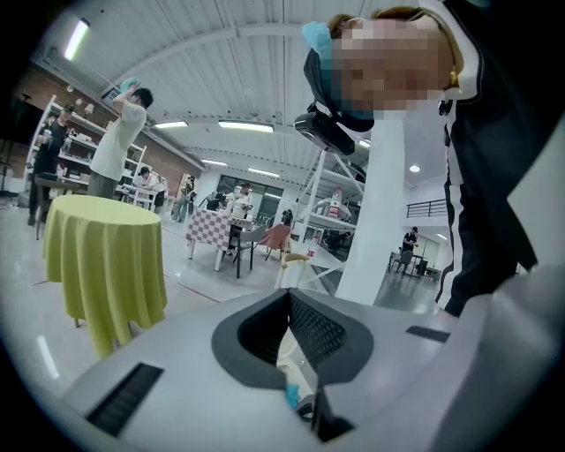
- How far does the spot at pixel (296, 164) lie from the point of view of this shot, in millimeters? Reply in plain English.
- The spot at pixel (296, 164) sits 4317 millimeters from the camera.
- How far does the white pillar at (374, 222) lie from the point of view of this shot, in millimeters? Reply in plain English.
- The white pillar at (374, 222) sits 939 millimeters from the camera.
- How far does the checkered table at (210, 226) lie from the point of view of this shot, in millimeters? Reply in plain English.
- The checkered table at (210, 226) sits 1687 millimeters from the camera.
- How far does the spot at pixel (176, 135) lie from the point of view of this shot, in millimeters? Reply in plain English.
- The spot at pixel (176, 135) sits 3454 millimeters from the camera.
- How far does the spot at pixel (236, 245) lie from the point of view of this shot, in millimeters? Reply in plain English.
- The spot at pixel (236, 245) sits 1730 millimeters from the camera.
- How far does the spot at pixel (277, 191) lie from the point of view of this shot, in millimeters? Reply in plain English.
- The spot at pixel (277, 191) sits 5042 millimeters from the camera.
